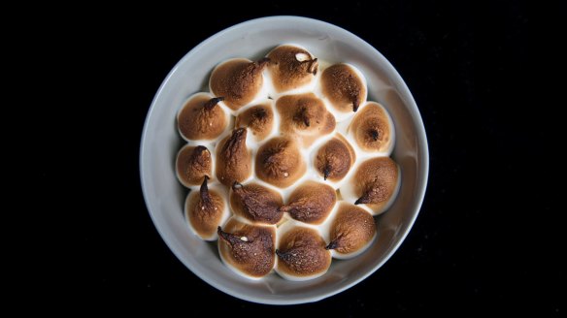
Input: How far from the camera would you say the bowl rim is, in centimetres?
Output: 43.3 cm or so.
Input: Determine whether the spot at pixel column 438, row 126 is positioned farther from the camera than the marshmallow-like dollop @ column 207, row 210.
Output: Yes.
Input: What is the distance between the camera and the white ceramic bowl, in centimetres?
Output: Its depth is about 45.5 cm.
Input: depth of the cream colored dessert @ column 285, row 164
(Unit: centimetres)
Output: It's roughly 41.8 cm from the lens.
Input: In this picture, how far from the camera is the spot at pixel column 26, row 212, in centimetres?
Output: Roughly 52.1 cm.
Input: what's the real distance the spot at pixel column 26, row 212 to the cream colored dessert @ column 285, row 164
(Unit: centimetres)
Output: They're about 20.1 cm apart.
